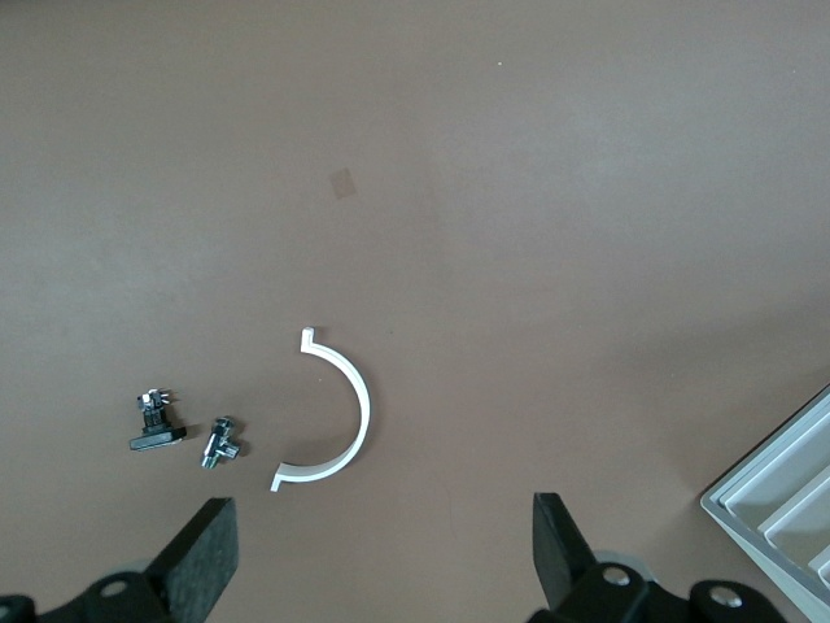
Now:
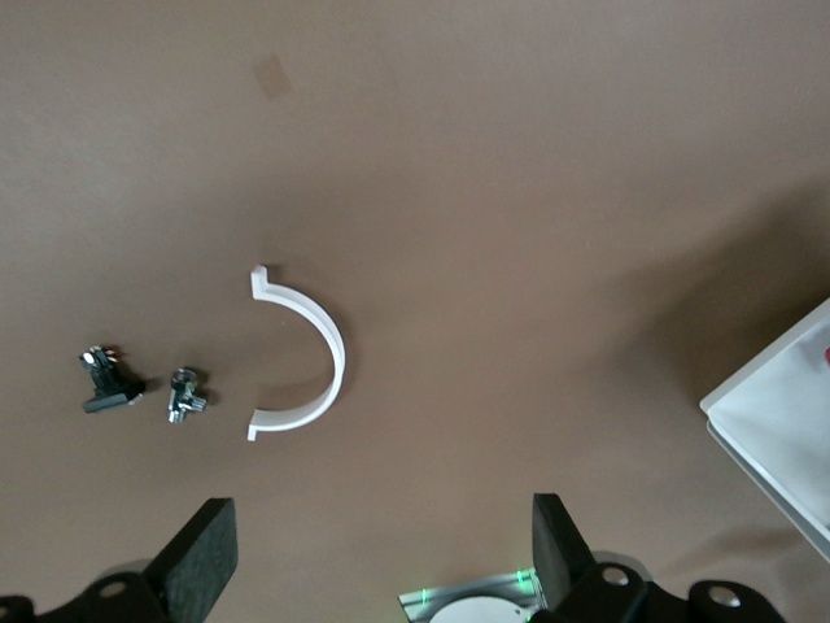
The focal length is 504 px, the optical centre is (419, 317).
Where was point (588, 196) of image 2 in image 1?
[579, 288]
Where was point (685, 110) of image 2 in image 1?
[650, 228]
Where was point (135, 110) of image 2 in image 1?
[235, 200]
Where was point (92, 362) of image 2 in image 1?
[148, 402]
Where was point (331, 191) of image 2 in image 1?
[375, 270]
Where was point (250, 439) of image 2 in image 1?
[273, 490]
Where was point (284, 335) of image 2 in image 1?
[319, 391]
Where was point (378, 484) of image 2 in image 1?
[385, 553]
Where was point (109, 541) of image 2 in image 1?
hidden
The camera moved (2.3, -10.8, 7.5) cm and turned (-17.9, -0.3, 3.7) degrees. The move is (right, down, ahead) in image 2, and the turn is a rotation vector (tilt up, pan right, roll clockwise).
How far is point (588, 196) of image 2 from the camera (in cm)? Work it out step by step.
Match in image 1: (579, 288)
Lens distortion: small
Without the rotation = (579, 288) rotated by (17.9, 0.3, -3.7) degrees = (586, 110)
Shift in y = 110 - 196 = -86 px
Pixels from centre = 110 - 317 = -207 px
Depth = (focal length * move down - pixels from centre * move ahead) / shift = (504 * (-10.8) - (-207) * 7.5) / (-86) = (-5443.2 - (-1552.5)) / (-86) = -3890.7 / (-86) = 45.2 cm
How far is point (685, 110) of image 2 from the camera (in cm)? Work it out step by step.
Match in image 1: (650, 228)
Lens distortion: small
Without the rotation = (650, 228) rotated by (17.9, 0.3, -3.7) degrees = (669, 32)
Shift in y = 32 - 110 = -78 px
Pixels from centre = 32 - 317 = -285 px
Depth = (focal length * move down - pixels from centre * move ahead) / shift = (504 * (-10.8) - (-285) * 7.5) / (-78) = (-5443.2 - (-2137.5)) / (-78) = -3305.7 / (-78) = 42.4 cm
